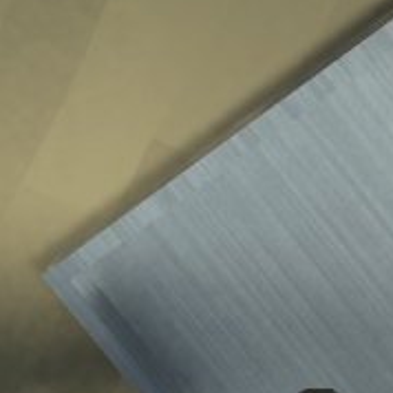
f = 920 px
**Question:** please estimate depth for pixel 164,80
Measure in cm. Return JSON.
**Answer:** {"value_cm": 16.4}

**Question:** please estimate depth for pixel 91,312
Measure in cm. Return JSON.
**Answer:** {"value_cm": 16.9}

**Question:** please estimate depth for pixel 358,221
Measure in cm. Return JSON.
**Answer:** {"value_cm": 16.4}

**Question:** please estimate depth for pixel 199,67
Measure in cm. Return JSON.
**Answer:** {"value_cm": 16.3}

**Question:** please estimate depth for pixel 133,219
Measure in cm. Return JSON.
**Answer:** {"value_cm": 16.2}

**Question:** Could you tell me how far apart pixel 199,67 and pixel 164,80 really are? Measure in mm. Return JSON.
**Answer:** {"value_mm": 7}

